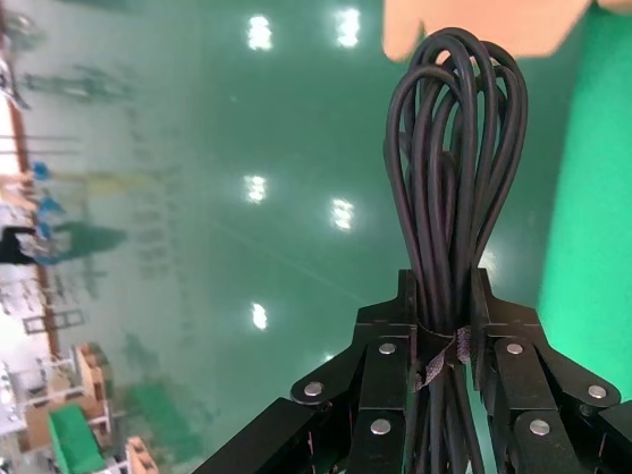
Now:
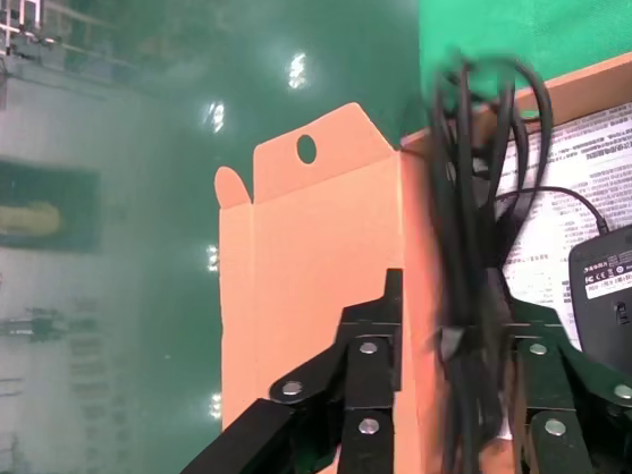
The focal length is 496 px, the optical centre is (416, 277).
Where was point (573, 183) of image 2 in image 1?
out of view
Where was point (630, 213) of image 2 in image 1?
out of view
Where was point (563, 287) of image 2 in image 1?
out of view
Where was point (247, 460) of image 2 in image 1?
on the gripper
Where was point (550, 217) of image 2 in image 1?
out of view
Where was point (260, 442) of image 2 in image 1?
on the gripper
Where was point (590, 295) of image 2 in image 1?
out of view
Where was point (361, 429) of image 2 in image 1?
on the gripper
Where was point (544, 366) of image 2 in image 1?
on the gripper
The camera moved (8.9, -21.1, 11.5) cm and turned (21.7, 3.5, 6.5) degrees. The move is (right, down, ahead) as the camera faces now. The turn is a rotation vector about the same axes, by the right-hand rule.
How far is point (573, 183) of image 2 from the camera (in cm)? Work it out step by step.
Match in image 1: out of view, so can't triangulate
Depth by eye ~ 30.8 cm
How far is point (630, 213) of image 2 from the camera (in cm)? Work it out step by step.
Match in image 1: out of view, so can't triangulate
Depth by eye ~ 28.6 cm
